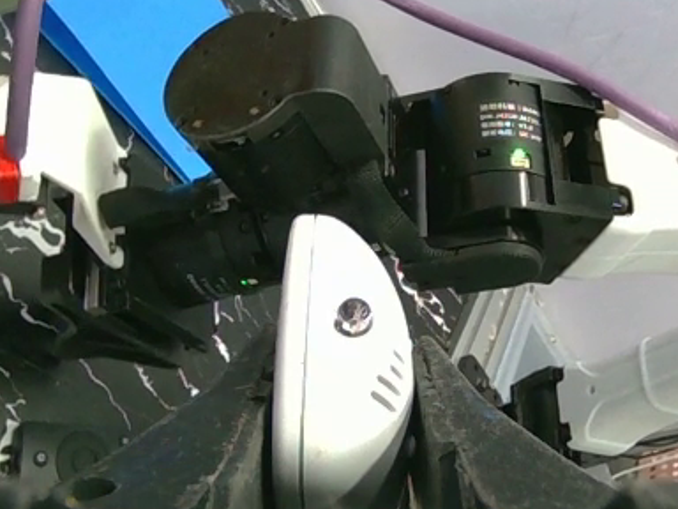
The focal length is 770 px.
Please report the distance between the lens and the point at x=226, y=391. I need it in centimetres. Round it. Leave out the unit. 11
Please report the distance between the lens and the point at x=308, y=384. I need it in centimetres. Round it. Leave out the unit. 10
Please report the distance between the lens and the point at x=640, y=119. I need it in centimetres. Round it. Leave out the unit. 32
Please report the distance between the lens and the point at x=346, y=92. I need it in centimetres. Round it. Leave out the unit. 25
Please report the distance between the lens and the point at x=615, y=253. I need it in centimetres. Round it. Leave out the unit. 31
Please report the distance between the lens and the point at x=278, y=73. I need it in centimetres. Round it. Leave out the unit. 25
